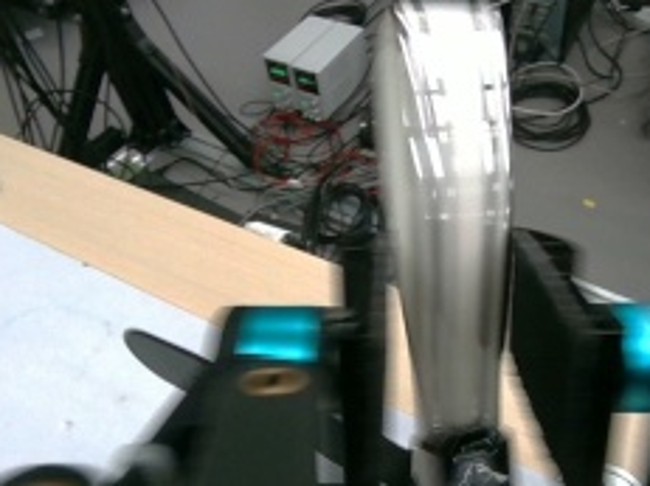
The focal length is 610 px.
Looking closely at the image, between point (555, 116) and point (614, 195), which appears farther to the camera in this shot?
point (555, 116)

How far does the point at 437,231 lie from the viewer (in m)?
0.097

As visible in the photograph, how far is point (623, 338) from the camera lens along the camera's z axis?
0.243 feet

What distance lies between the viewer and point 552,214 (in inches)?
48.57

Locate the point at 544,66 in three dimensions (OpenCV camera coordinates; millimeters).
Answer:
(555, -448, 1505)

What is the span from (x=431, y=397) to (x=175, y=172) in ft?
4.695

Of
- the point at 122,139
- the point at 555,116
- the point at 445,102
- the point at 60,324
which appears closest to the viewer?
the point at 445,102

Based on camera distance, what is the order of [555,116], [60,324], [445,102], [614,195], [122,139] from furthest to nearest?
[122,139]
[555,116]
[614,195]
[60,324]
[445,102]

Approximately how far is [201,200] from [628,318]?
4.453 feet

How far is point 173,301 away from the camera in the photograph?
1.425ft

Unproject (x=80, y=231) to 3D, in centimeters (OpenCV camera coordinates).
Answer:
(-18.8, -0.8, 49.6)

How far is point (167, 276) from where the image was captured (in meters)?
0.451

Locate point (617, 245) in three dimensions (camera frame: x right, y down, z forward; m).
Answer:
(0.577, 0.005, 1.152)

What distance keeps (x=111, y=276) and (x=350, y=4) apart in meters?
1.670

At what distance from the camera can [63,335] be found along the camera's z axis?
0.409 m

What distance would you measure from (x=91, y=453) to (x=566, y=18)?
4.880ft

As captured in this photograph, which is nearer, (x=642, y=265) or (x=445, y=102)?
(x=445, y=102)

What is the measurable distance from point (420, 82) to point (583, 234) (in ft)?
3.954

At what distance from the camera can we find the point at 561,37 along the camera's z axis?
1473 mm

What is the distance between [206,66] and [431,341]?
1807 millimetres

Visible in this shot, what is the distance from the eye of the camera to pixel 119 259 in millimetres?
469

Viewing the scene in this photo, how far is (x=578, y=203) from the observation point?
48.83 inches

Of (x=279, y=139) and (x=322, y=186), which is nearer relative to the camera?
(x=322, y=186)
